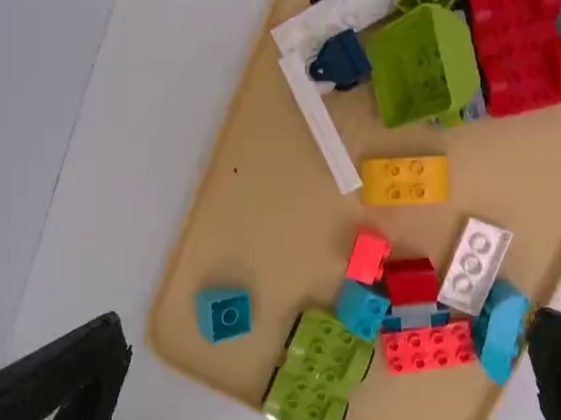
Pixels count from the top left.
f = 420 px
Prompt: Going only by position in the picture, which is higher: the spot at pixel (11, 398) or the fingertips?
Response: the fingertips

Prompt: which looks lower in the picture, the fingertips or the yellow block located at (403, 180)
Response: the fingertips

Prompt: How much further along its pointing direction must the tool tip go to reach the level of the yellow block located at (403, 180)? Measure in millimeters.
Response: 188 mm

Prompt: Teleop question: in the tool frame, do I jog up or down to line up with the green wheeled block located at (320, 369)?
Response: down

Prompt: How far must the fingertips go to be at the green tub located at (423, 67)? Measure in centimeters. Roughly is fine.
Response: 20 cm

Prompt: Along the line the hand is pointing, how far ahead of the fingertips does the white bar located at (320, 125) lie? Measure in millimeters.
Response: 188 mm

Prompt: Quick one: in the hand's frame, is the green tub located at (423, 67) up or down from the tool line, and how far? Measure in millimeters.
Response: 25 mm up

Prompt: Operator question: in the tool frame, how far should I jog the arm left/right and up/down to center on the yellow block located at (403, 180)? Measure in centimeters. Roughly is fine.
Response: 5 cm right, then 5 cm down

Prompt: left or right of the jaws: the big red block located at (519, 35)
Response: right

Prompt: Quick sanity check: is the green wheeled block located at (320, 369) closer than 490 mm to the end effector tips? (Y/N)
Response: Y

